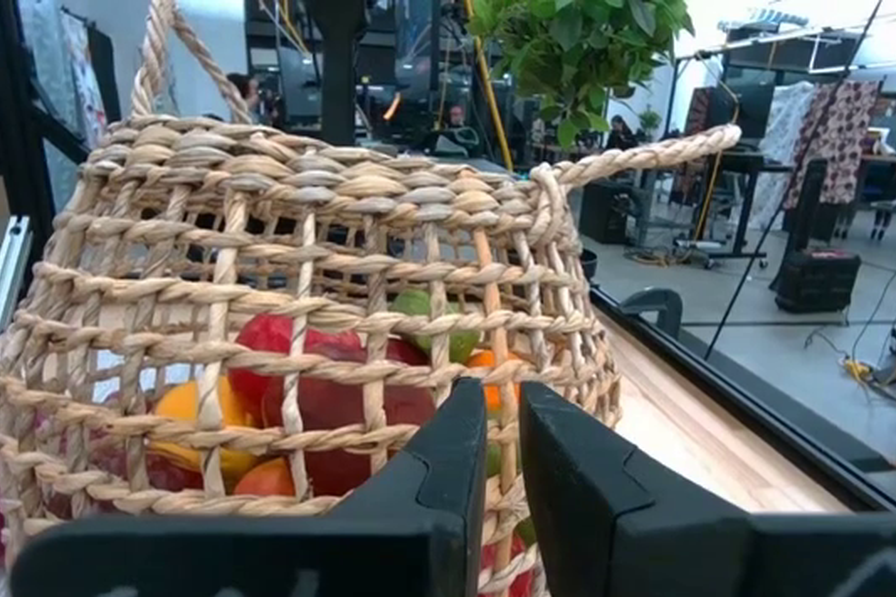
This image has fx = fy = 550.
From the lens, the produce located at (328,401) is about 177 mm away.
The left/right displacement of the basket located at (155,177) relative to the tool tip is 113 mm left.
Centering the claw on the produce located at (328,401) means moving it 52 mm left and 35 mm down.
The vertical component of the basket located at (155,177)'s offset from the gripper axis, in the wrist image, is 32 mm up.
